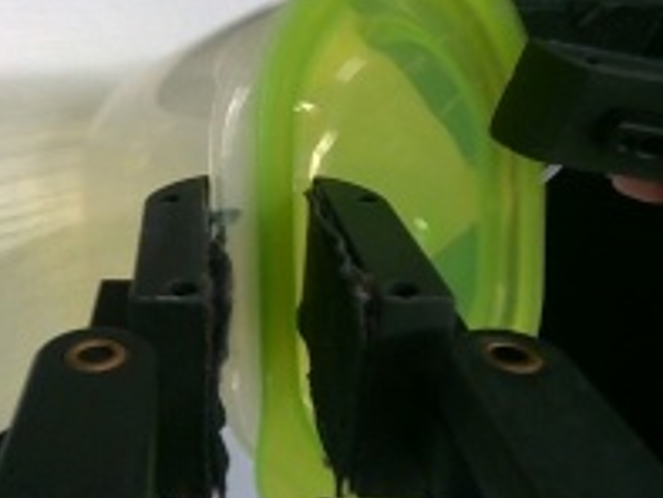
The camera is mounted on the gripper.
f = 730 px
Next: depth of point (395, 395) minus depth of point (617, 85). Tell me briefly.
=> Roughly -0.082 m.
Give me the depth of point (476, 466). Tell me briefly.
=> Close to 0.065 m.
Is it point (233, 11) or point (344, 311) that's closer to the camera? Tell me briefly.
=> The closer one is point (344, 311).
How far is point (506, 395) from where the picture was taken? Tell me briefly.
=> Estimated at 0.068 m.
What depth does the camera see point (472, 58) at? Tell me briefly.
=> Roughly 0.175 m.
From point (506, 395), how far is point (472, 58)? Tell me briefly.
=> Around 0.122 m, point to point.
